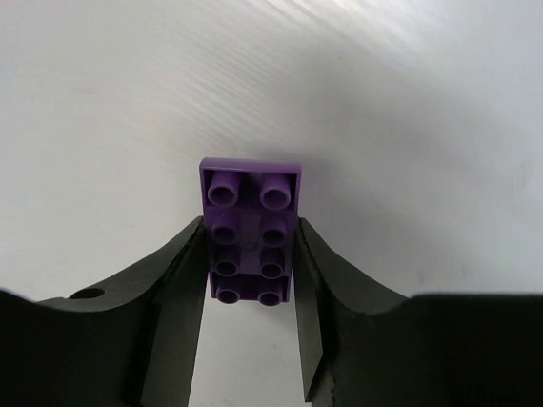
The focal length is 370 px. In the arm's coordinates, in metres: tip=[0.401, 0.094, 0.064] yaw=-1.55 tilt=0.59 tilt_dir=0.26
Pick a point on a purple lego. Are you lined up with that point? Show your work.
Purple lego: pixel (250, 196)
Where the gripper would land: (252, 225)
Error right in the image ≈ 0.003 m
Error up in the image ≈ 0.020 m
Image right, in the arm's axes = (cos(yaw), sin(yaw)) = (cos(-1.55), sin(-1.55)) = (0.021, -1.000)
Image up, in the arm's axes = (-sin(yaw), cos(yaw)) = (1.000, 0.021)
Move = error right × image right + error up × image up = 0.003 × (0.021, -1.000) + 0.020 × (1.000, 0.021) = (0.020, -0.003) m
Target = tip + move = (0.401, 0.094) + (0.020, -0.003) = (0.421, 0.091) m
Length of the move = √(0.020² + (-0.003)²) = 0.02022 m
Lined up (within 0.02 m)? 0.02022 ≥ 0.02, so no
